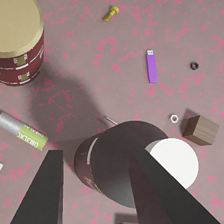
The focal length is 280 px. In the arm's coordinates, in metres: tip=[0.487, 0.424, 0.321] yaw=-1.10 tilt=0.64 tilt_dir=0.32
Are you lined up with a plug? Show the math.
Plug: pixel (151, 67)
Spot straight below the gripper: (58, 160)
Offset right in the image ~ 0.127 m
Offset up in the image ~ 0.125 m
Image right, in the arm's axes = (cos(yaw), sin(yaw)) = (cos(-1.10), sin(-1.10)) = (0.454, -0.891)
Image up, in the arm's axes = (-sin(yaw), cos(yaw)) = (0.891, 0.454)
Move = offset right * image right + offset up * image up = 0.127 * (0.454, -0.891) + 0.125 * (0.891, 0.454) = (0.169, -0.056) m
Goal = tip + move = (0.487, 0.424) + (0.169, -0.056) = (0.656, 0.368) m
Length of the move = sqrt(0.169**2 + (-0.056)**2) = 0.178 m
Lined up (within 0.02 m)? 0.178 >= 0.02, so no
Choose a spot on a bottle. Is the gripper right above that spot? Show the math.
Bottle: pixel (115, 156)
Spot straight below the gripper: (58, 160)
Offset right in the image ~ 0.030 m
Offset up in the image ~ 0.003 m
Image right, in the arm's axes = (cos(yaw), sin(yaw)) = (cos(-1.10), sin(-1.10)) = (0.454, -0.891)
Image up, in the arm's axes = (-sin(yaw), cos(yaw)) = (0.891, 0.454)
Move = offset right * image right + offset up * image up = 0.030 * (0.454, -0.891) + 0.003 * (0.891, 0.454) = (0.016, -0.025) m
Goal = tip + move = (0.487, 0.424) + (0.016, -0.025) = (0.503, 0.399) m
Length of the move = sqrt(0.016**2 + (-0.025)**2) = 0.030 m
Lined up (within 0.02 m)? 0.030 >= 0.02, so no
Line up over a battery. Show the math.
Battery: pixel (21, 130)
Spot straight below the gripper: (58, 160)
Offset right in the image ~ -0.047 m
Offset up in the image ~ 0.036 m
Image right, in the arm's axes = (cos(yaw), sin(yaw)) = (cos(-1.10), sin(-1.10)) = (0.454, -0.891)
Image up, in the arm's axes = (-sin(yaw), cos(yaw)) = (0.891, 0.454)
Move = offset right * image right + offset up * image up = -0.047 * (0.454, -0.891) + 0.036 * (0.891, 0.454) = (0.011, 0.058) m
Goal = tip + move = (0.487, 0.424) + (0.011, 0.058) = (0.498, 0.482) m
Length of the move = sqrt(0.011**2 + 0.058**2) = 0.059 m
Lined up to begin with (within 0.02 m)? 0.059 >= 0.02, so no
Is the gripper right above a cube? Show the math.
Cube: pixel (201, 130)
Spot straight below the gripper: (58, 160)
Offset right in the image ~ 0.176 m
Offset up in the image ~ 0.036 m
Image right, in the arm's axes = (cos(yaw), sin(yaw)) = (cos(-1.10), sin(-1.10)) = (0.454, -0.891)
Image up, in the arm's axes = (-sin(yaw), cos(yaw)) = (0.891, 0.454)
Move = offset right * image right + offset up * image up = 0.176 * (0.454, -0.891) + 0.036 * (0.891, 0.454) = (0.112, -0.140) m
Goal = tip + move = (0.487, 0.424) + (0.112, -0.140) = (0.599, 0.284) m
Length of the move = sqrt(0.112**2 + (-0.140)**2) = 0.179 m
Lined up (within 0.02 m)? 0.179 >= 0.02, so no
